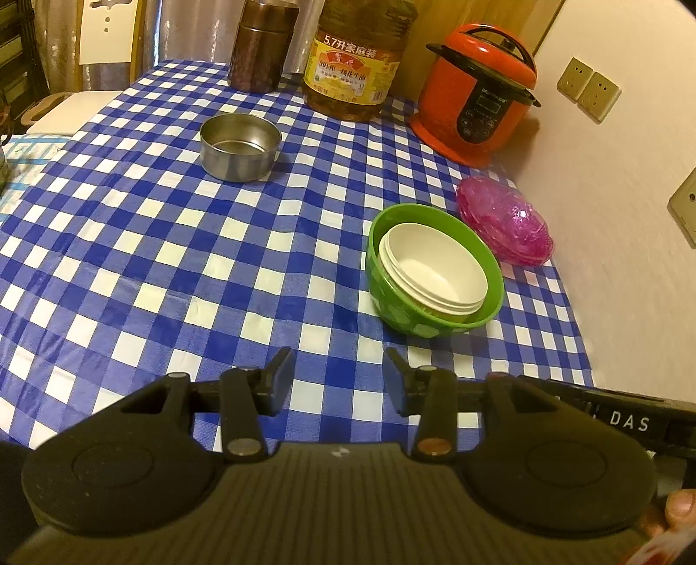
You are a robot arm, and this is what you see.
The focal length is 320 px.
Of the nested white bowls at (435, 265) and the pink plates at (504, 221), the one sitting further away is the pink plates.
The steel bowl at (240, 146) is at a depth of 44 centimetres.
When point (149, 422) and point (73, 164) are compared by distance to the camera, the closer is point (149, 422).
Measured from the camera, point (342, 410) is 26 centimetres away.
